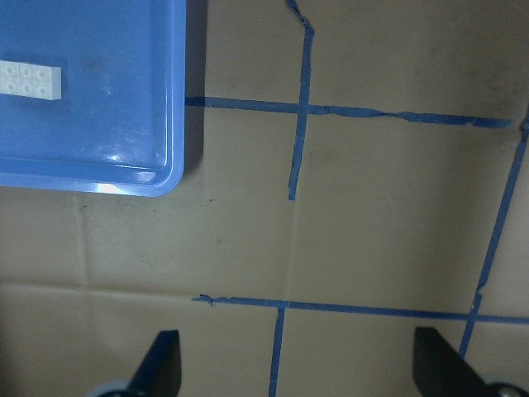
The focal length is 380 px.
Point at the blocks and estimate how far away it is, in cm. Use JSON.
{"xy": [30, 81], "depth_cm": 38.4}
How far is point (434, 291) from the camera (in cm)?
46.8
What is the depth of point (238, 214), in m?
0.443
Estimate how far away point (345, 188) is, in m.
0.430
